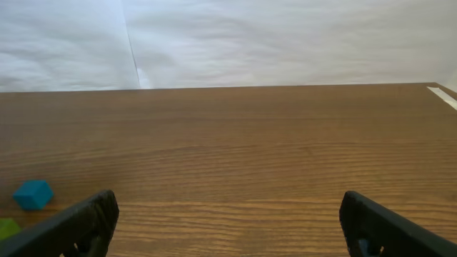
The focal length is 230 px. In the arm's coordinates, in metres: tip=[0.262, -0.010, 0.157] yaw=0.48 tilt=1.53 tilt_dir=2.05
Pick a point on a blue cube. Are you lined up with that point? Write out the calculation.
Blue cube: pixel (33, 193)
Going straight down, the gripper lands: below the image
Error right in the image ≈ -0.255 m
Error up in the image ≈ 0.141 m
Image right, in the arm's axes = (cos(yaw), sin(yaw)) = (cos(0.48), sin(0.48)) = (0.887, 0.462)
Image up, in the arm's axes = (-sin(yaw), cos(yaw)) = (-0.462, 0.887)
Move = error right * image right + error up * image up = -0.255 * (0.887, 0.462) + 0.141 * (-0.462, 0.887) = (-0.291, 0.007) m
New position = tip + move = (0.262, -0.010) + (-0.291, 0.007) = (-0.029, -0.003) m
Distance to move = sqrt((-0.291)^2 + 0.007^2) = 0.291 m
Lined up (within 0.02 m)? 0.291 >= 0.02, so no
